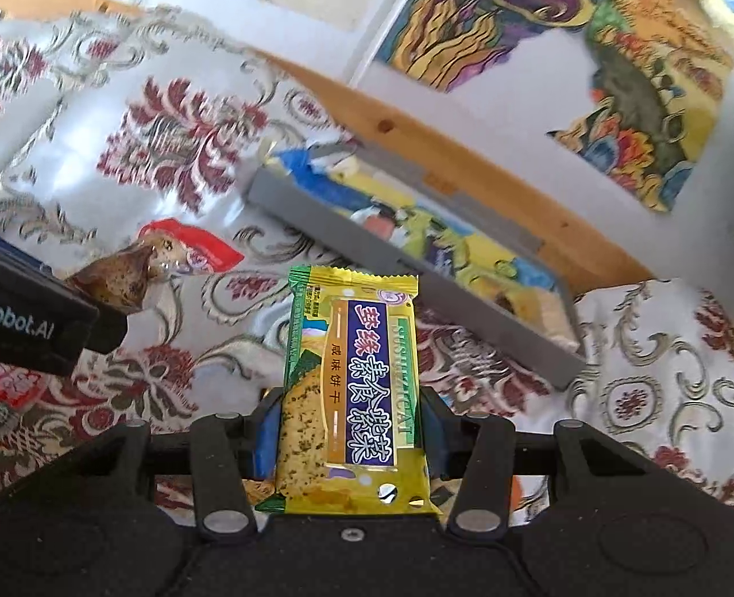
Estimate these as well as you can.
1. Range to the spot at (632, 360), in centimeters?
39 cm, roughly.
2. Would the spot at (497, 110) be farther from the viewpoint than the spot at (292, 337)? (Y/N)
Y
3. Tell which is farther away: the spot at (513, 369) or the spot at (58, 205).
The spot at (513, 369), by depth.
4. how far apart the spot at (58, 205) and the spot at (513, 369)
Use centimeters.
Somewhere around 40 cm.
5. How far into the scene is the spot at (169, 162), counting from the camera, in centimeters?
35 cm or so.
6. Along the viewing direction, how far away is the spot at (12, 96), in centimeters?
It's about 27 cm away.
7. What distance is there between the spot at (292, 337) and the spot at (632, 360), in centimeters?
Straight line: 39 cm.
